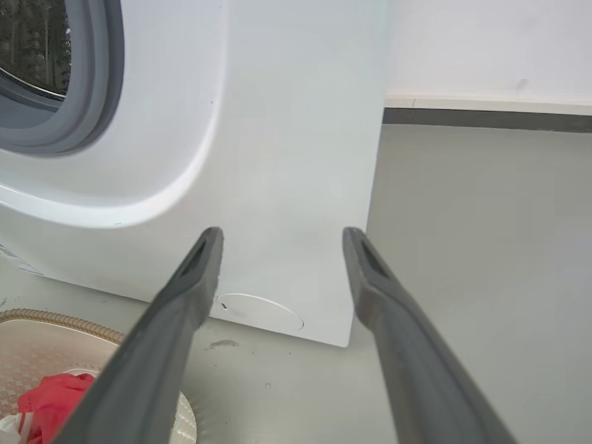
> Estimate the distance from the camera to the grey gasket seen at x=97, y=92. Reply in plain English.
The estimated depth of the grey gasket seen at x=97, y=92 from the camera is 19.0 centimeters.
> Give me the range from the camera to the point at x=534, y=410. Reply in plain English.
Along the camera's viewing axis, the point at x=534, y=410 is 37.1 centimeters out.
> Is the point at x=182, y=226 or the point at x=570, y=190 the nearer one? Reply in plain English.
Checking the point at x=182, y=226 against the point at x=570, y=190, the one with less depth is the point at x=182, y=226.
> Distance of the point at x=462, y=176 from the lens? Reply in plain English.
The point at x=462, y=176 has a depth from the camera of 63.5 centimeters.
